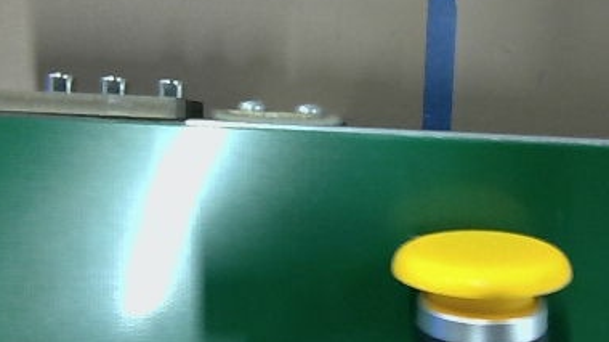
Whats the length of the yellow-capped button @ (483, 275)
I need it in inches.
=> 1.7 inches
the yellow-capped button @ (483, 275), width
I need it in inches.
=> 0.9 inches
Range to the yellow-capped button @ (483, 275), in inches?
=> 6.9 inches
